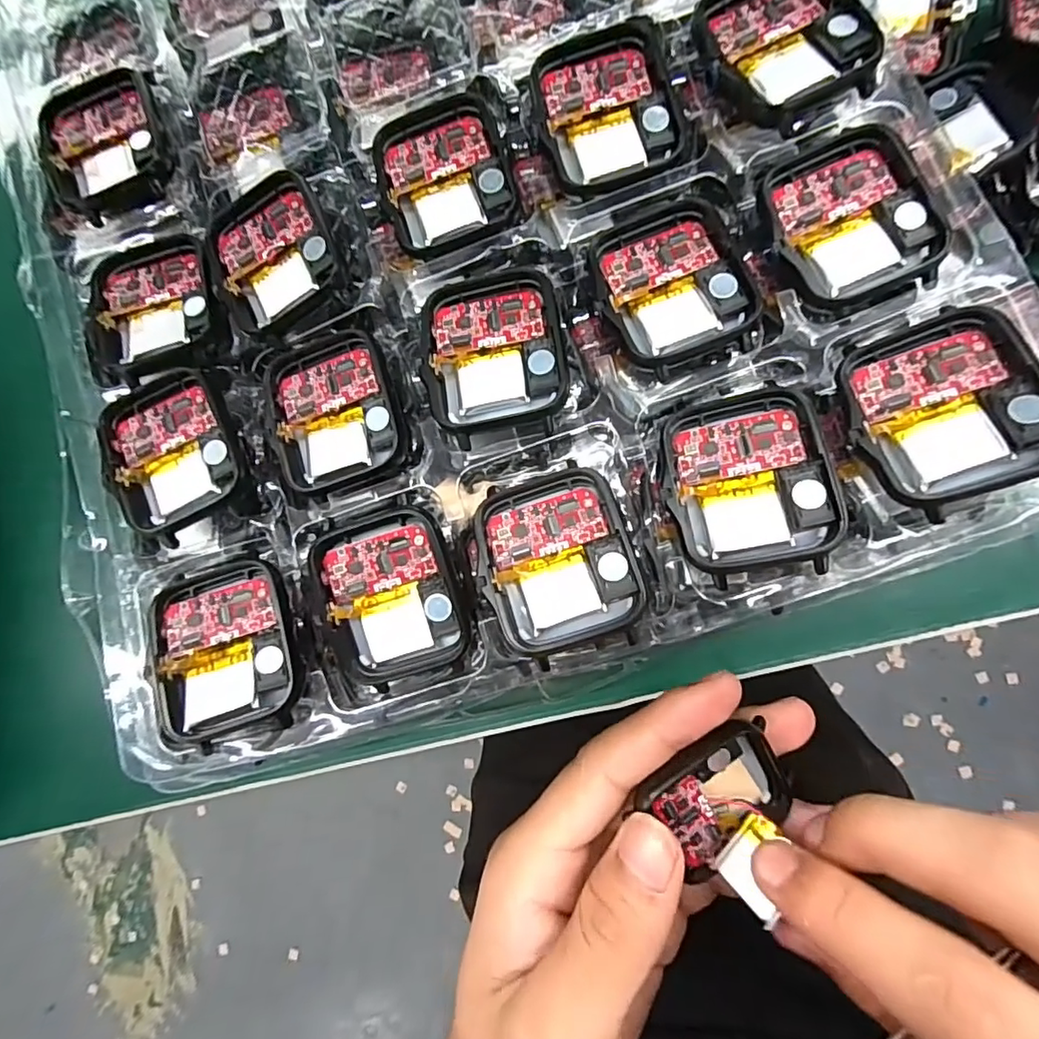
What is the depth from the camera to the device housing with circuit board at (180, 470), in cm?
16.0
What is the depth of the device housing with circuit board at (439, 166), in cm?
16.3
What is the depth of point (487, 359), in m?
0.146
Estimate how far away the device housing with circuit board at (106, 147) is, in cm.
17.7
